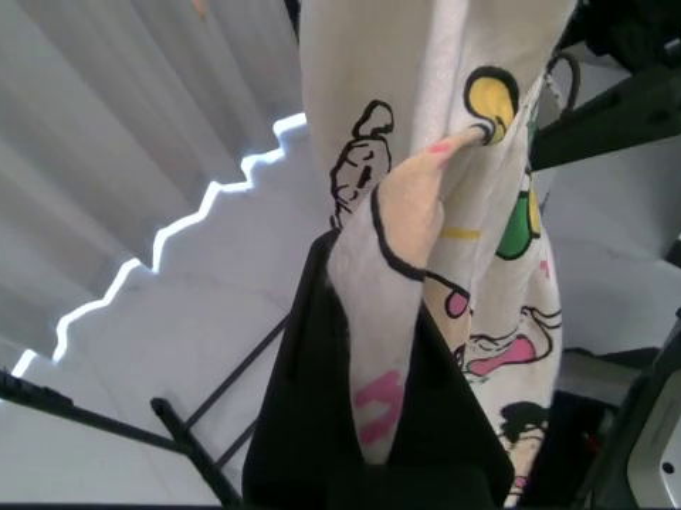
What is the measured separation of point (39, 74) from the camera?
0.914 metres

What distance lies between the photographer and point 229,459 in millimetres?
1100

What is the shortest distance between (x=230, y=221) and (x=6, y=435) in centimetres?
90.2

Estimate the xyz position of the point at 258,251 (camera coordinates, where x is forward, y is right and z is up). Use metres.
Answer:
(1.420, -0.253, 0.011)

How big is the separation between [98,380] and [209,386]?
35.4cm

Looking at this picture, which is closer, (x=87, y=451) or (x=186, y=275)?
(x=87, y=451)

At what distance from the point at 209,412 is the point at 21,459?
1.836 feet

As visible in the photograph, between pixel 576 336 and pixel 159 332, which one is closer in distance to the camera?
pixel 576 336

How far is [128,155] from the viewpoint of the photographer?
3.769 feet

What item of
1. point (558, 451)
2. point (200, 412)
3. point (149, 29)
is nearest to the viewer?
point (558, 451)

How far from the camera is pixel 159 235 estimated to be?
4.503 ft

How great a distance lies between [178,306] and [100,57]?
711 mm

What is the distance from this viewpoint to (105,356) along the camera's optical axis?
52.16 inches

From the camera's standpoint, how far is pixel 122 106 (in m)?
1.067

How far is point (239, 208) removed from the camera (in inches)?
59.70

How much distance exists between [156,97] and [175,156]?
17.5 centimetres

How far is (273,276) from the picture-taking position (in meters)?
1.364

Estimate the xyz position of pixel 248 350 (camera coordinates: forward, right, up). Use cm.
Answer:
(125.3, -25.1, -26.2)

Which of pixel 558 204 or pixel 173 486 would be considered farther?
pixel 558 204

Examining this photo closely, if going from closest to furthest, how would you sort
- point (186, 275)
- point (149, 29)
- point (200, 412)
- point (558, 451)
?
point (558, 451) < point (149, 29) < point (200, 412) < point (186, 275)

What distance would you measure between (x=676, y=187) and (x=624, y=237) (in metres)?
0.207

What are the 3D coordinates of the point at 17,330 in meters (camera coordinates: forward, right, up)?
(1.172, -0.862, -0.204)

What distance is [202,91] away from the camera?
1.194 m
